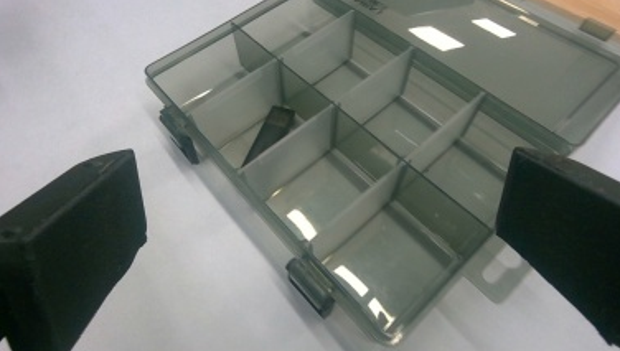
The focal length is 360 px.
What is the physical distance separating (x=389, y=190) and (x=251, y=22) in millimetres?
143

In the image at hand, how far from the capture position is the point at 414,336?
172 millimetres

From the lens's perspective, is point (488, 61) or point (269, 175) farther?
point (488, 61)

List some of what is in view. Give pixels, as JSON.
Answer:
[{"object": "box", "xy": [358, 200]}]

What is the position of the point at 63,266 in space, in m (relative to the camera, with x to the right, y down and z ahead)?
(-0.042, 0.016, 0.060)

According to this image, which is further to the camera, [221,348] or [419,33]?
[419,33]

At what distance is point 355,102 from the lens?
20.5 centimetres

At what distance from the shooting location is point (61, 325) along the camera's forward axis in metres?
0.060

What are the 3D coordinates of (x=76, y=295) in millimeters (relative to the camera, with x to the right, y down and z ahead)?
(-42, 22, 63)

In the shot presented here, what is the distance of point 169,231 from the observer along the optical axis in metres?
0.200

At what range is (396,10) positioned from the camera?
284 millimetres

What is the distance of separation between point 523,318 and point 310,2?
22.9cm

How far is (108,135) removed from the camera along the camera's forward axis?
0.234 metres

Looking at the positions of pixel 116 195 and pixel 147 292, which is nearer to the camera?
pixel 116 195

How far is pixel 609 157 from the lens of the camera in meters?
0.219

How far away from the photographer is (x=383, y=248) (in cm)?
19.3

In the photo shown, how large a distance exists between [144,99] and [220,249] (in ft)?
0.428

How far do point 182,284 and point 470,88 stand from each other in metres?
0.186
